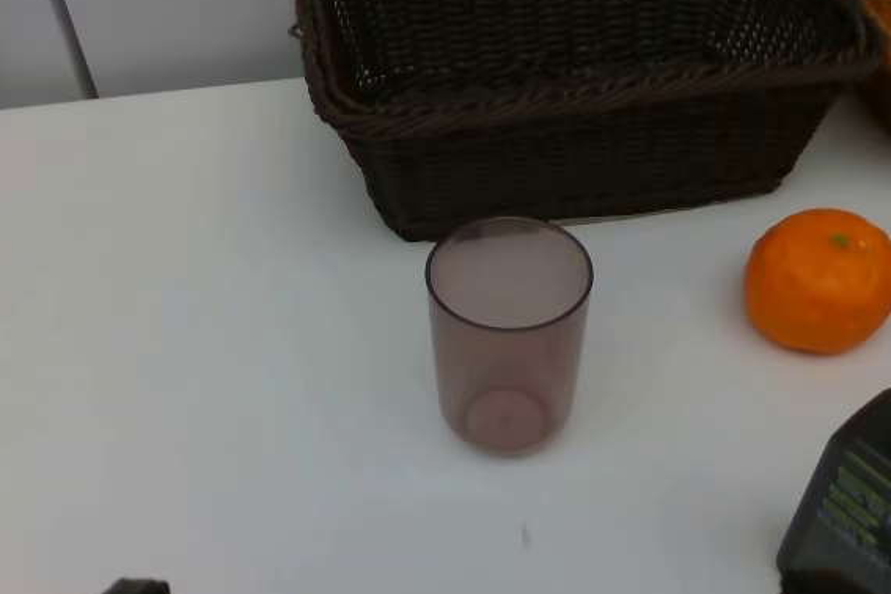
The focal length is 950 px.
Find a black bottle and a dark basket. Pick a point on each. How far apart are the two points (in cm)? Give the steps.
Black bottle: pixel (869, 508), depth ~ 34.2 cm
Dark basket: pixel (596, 153), depth ~ 51.0 cm
Gap in the image plane ~ 17.7 cm
Depth gap = 51.0 - 34.2 = 16.8 cm
Total distance = sqrt(gap in the image plane**2 + depth gap**2) = sqrt(17.7**2 + 16.8**2) = 24.4 cm
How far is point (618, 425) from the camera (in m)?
0.467
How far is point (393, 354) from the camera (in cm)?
50.2
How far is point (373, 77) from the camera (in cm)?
64.2
